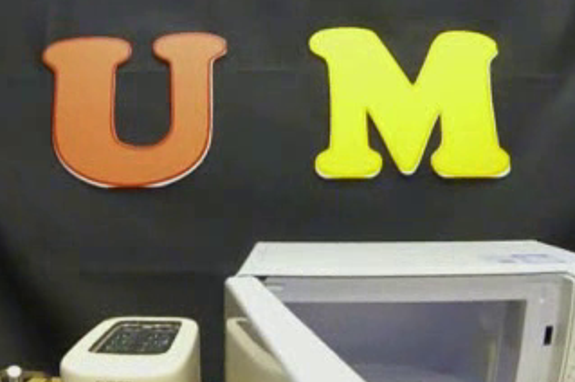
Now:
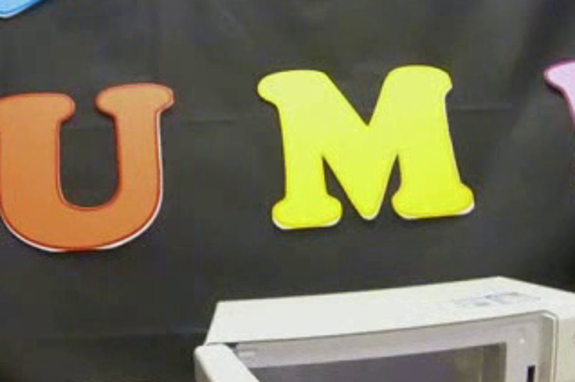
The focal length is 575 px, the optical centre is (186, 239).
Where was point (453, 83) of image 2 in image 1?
[499, 50]
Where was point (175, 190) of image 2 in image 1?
[224, 134]
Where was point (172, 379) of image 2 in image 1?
[205, 313]
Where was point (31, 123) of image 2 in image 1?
[89, 65]
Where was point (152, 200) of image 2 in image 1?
[201, 143]
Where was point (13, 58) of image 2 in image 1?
[74, 4]
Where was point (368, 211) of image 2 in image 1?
[407, 167]
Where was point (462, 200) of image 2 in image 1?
[499, 164]
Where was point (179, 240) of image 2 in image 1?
[224, 183]
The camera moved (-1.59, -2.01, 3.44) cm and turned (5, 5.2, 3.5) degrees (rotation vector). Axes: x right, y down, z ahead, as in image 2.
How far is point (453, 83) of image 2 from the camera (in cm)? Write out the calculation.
Match in image 1: (499, 50)
Lens distortion: too large to triangulate
Estimated depth ≈ 86.9 cm
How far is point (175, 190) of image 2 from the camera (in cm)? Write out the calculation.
Match in image 1: (224, 134)
Lens distortion: too large to triangulate
Estimated depth ≈ 86.7 cm
